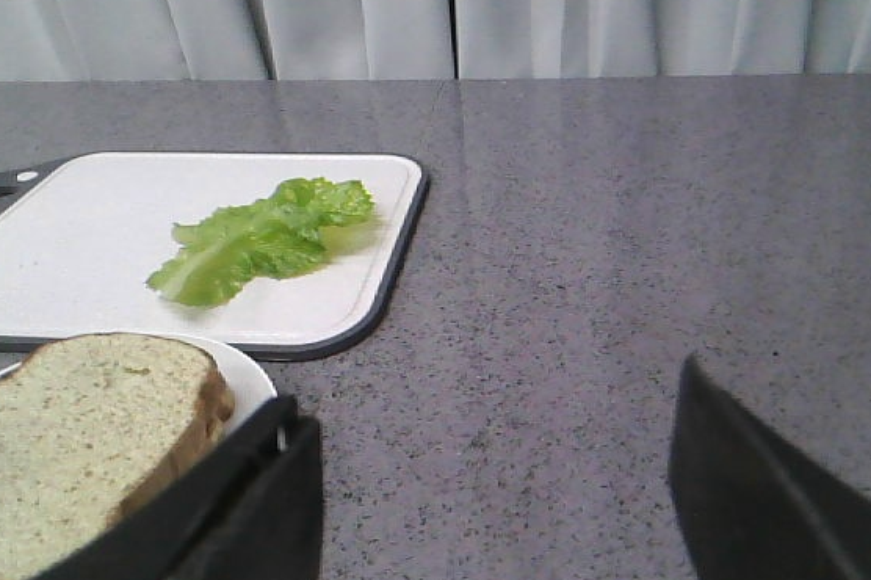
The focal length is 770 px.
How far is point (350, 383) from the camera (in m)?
0.410
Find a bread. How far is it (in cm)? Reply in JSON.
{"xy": [102, 416], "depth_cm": 34.1}
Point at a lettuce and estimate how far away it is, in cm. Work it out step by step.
Pixel: (267, 237)
Opposite edges: (149, 285), (370, 198)
Size in pixels = √((370 - 149)² + (285 - 198)²) = 238 px
True size ≈ 14.9 cm
Distance = focal length · true size / size in pixels = 770 · 14.9 / 238 = 48.2 cm
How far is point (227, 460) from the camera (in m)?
0.092
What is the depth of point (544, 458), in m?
0.360
